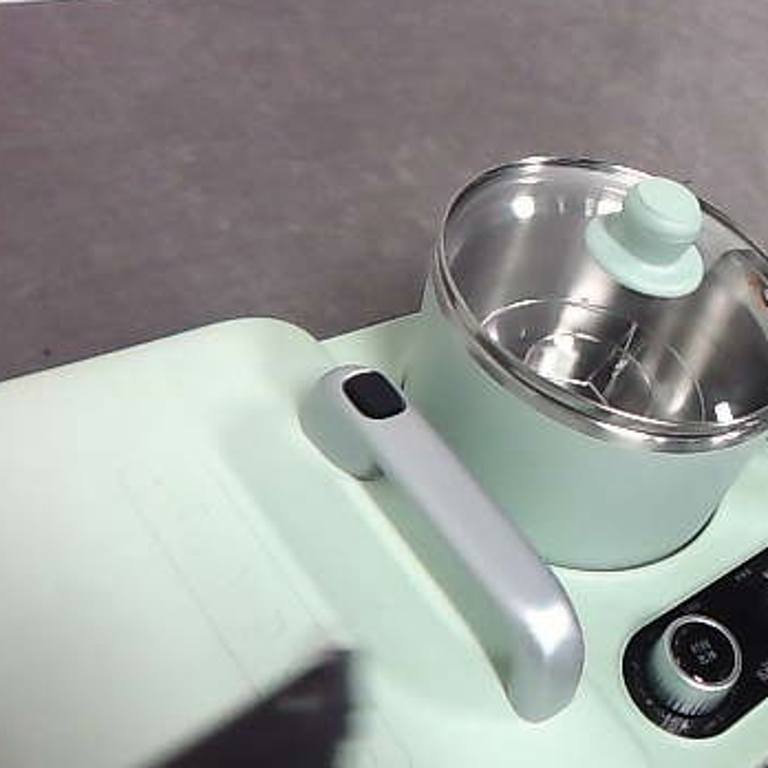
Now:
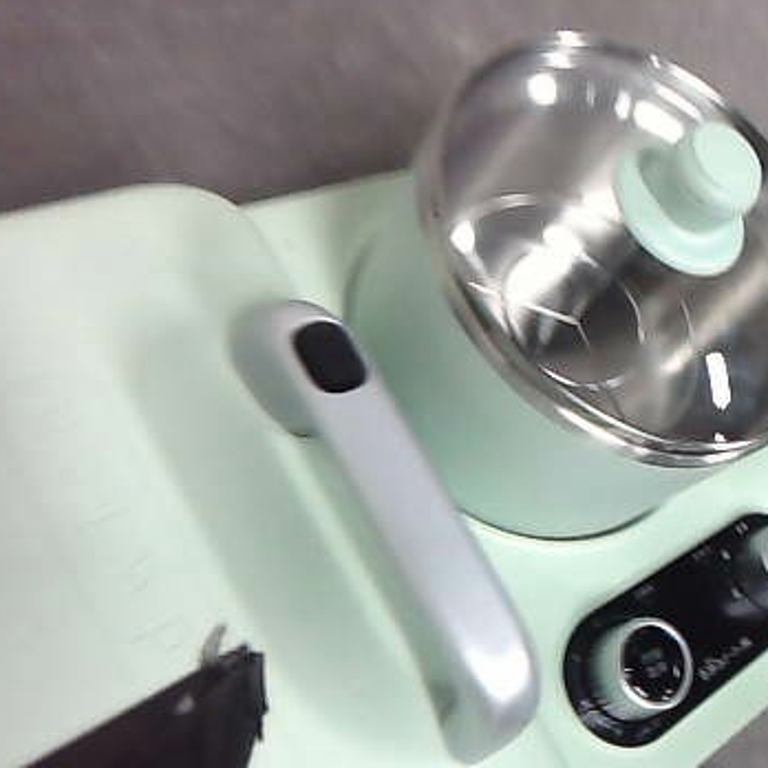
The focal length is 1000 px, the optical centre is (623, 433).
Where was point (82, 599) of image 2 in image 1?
[195, 610]
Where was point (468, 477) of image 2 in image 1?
[514, 512]
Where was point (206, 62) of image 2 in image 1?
[276, 265]
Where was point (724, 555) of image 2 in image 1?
[766, 575]
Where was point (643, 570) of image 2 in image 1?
[690, 589]
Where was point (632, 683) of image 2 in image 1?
[687, 671]
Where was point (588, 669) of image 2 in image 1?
[647, 672]
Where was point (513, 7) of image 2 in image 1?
hidden
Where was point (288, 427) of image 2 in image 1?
[357, 474]
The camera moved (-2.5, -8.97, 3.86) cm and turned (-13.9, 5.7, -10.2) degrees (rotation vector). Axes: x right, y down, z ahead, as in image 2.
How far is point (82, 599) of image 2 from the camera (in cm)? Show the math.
In image 1: (195, 610)
Lens distortion: small
Corrected for the turn = (195, 610) rotated by (13.9, -5.7, 10.2) degrees = (70, 278)
Shift in y = 278 - 599 = -321 px
Pixels from centre = 278 - 433 = -155 px
Depth = (focal length * move down - pixels from centre * move ahead) / shift = (1000 * (-8.97) - (-155) * 3.86) / (-321) = (-8970 - (-598.3)) / (-321) = -8371.7 / (-321) = 26.1 cm
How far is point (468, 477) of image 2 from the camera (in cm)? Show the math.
In image 1: (514, 512)
Lens distortion: small
Corrected for the turn = (514, 512) rotated by (13.9, -5.7, 10.2) degrees = (419, 238)
Shift in y = 238 - 477 = -239 px
Pixels from centre = 238 - 433 = -195 px
Depth = (focal length * move down - pixels from centre * move ahead) / shift = (1000 * (-8.97) - (-195) * 3.86) / (-239) = (-8970 - (-752.7)) / (-239) = -8217.3 / (-239) = 34.4 cm
